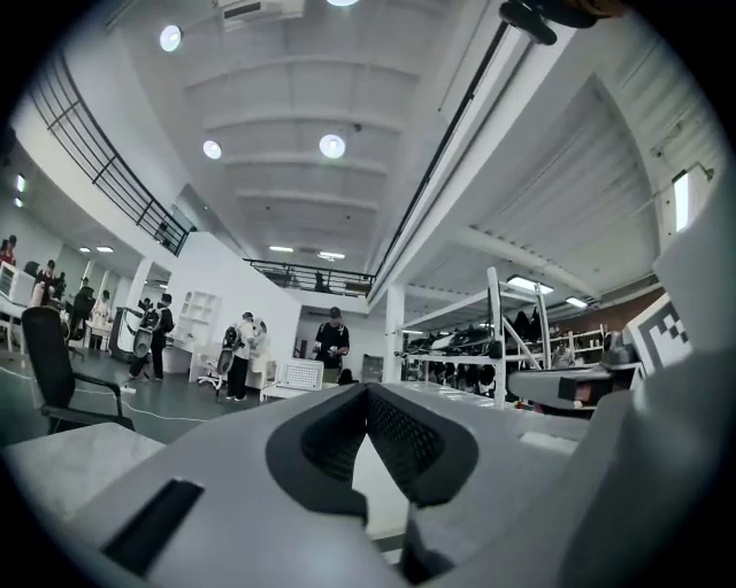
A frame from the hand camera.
1. The spot at (x=236, y=301) farther than the spot at (x=431, y=202) by?
Approx. 1.54m
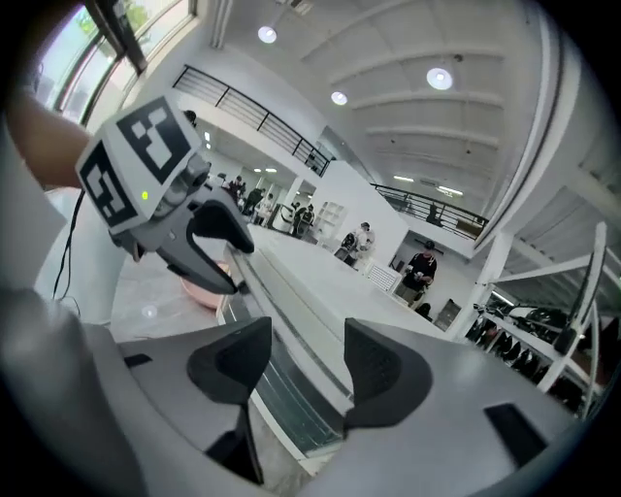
2. The spot at (x=355, y=184) farther than the spot at (x=184, y=216) by?
Approx. 4.11m
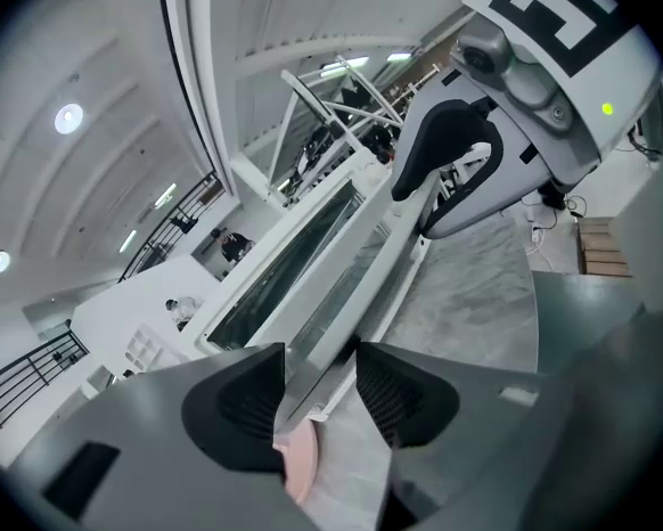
3. The spot at (x=366, y=137) farther than the spot at (x=407, y=230) by?
Approx. 1.30m
